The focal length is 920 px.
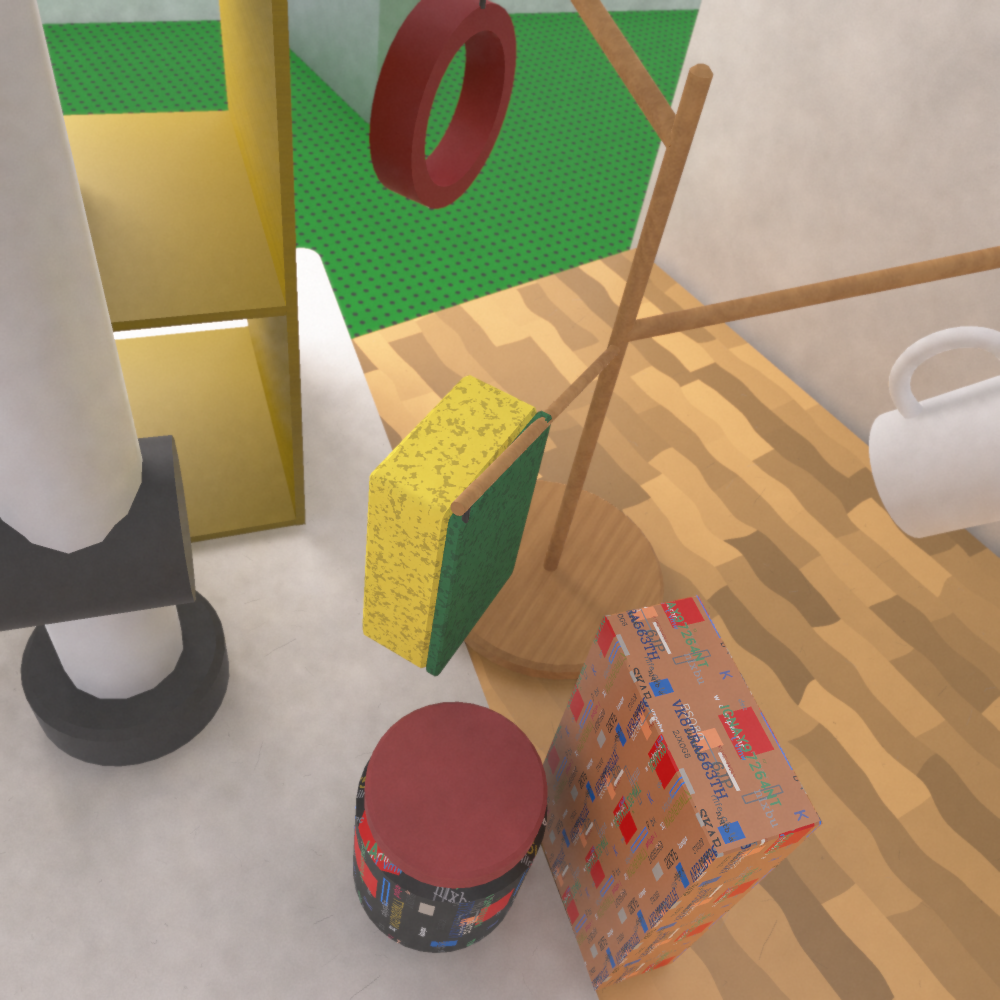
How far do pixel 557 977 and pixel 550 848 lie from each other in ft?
0.181

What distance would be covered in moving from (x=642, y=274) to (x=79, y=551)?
0.819ft

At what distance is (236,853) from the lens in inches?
16.95

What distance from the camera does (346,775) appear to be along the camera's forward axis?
0.462 m

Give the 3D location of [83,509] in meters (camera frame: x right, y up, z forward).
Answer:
(-0.152, -0.003, 0.334)

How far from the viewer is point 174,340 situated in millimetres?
639

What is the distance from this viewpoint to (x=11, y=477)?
315mm

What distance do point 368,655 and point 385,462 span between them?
0.211 m

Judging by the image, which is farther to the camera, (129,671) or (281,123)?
(129,671)

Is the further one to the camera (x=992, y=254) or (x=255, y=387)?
(x=255, y=387)

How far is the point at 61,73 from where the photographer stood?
2.290 meters

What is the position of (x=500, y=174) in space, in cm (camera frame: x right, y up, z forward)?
(0.1, 80.6, 227.1)

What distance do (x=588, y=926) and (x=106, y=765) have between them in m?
0.240

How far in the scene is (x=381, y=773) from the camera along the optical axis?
1.191ft

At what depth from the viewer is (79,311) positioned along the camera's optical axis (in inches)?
11.12

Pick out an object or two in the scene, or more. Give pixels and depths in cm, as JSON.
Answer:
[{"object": "box", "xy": [663, 791], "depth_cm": 31.1}]

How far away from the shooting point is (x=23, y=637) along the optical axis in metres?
0.486

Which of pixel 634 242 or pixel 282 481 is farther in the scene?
pixel 634 242
